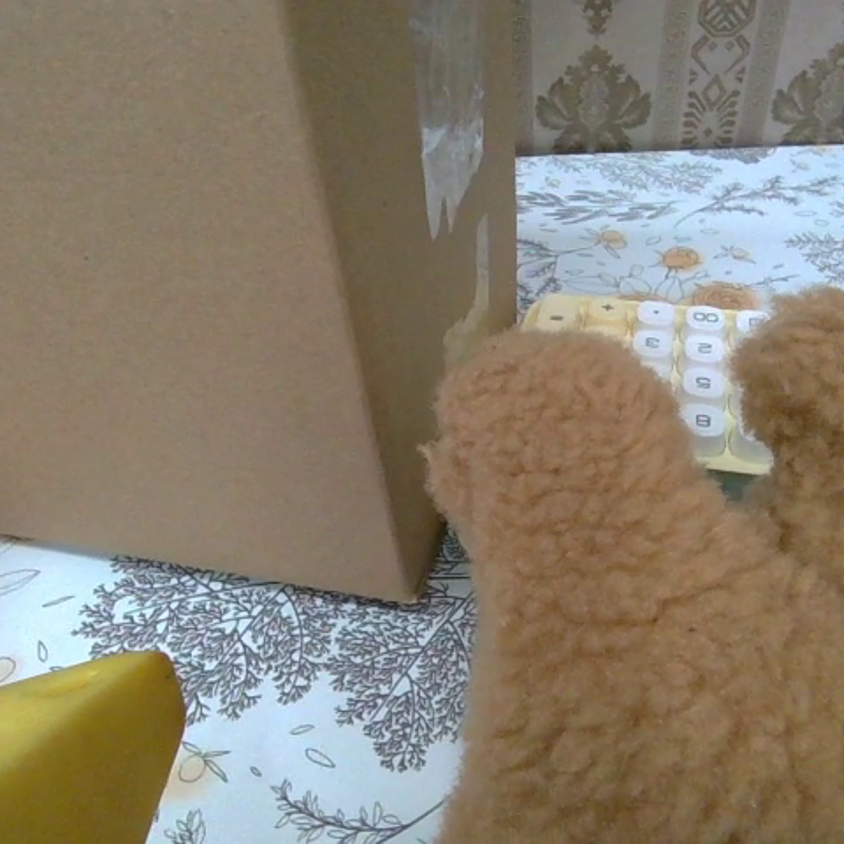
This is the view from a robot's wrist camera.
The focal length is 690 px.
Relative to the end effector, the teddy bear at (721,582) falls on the right.
